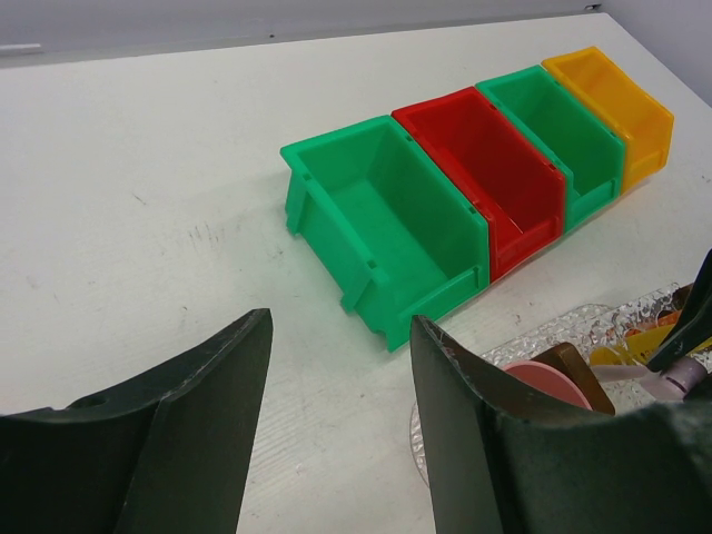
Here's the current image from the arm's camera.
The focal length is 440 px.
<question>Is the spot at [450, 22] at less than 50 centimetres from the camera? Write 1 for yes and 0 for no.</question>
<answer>0</answer>
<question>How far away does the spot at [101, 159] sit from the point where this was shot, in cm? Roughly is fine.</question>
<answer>About 40 centimetres</answer>
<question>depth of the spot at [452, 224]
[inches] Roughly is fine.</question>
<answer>About 15 inches</answer>
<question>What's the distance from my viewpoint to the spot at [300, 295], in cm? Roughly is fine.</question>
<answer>About 38 centimetres</answer>
